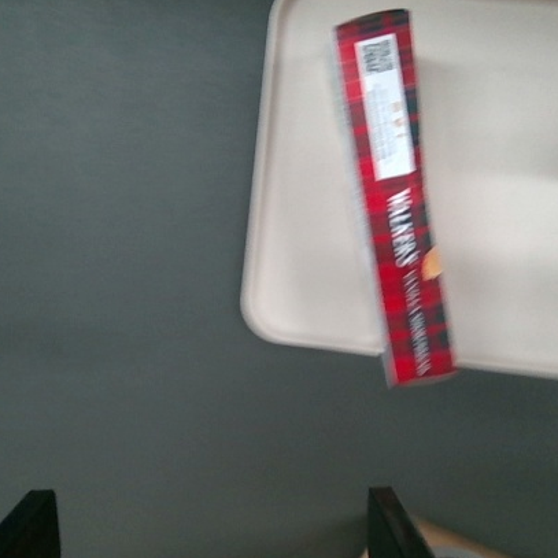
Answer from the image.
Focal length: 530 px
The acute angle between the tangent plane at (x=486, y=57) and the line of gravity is 90°.
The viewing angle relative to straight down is 14°.
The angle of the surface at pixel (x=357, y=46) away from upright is 84°.
